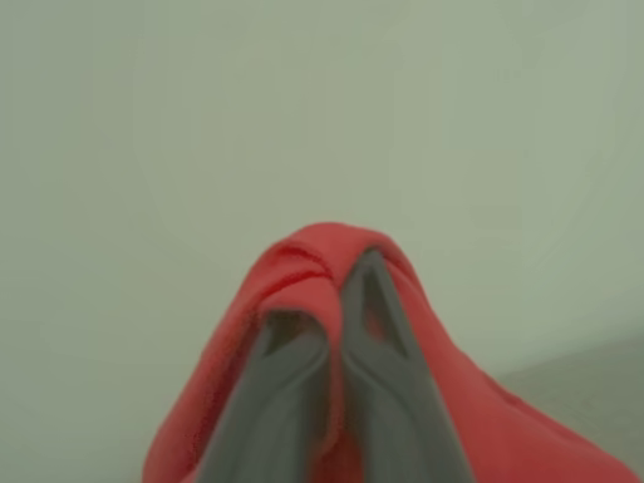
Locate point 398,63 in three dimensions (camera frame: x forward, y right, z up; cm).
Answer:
(41.5, 5.2, 12.2)

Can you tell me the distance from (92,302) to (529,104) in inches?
13.43

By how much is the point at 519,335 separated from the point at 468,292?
0.07m

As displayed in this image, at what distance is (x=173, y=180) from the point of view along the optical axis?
1.276 feet

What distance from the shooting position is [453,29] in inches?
16.56

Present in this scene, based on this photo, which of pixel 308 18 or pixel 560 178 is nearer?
pixel 308 18

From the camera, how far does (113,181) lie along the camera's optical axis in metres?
0.38

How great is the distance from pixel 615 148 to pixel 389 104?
21.2cm

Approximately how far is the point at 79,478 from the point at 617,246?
0.47m

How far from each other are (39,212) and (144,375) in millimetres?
130

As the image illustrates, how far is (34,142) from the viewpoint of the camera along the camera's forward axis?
35.5 cm

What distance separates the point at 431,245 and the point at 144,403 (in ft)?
0.78

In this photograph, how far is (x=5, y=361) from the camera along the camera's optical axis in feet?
1.28

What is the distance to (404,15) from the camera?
40.7cm

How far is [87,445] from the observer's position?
0.43m

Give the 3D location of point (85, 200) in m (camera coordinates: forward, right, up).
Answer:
(0.375, -0.141, 0.025)

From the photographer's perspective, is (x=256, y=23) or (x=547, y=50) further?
(x=547, y=50)

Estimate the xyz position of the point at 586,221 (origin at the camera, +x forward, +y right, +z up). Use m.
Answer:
(0.513, 0.228, 0.018)

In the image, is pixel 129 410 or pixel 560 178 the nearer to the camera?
pixel 129 410

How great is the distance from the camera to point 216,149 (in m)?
0.39

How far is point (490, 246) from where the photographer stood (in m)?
0.49
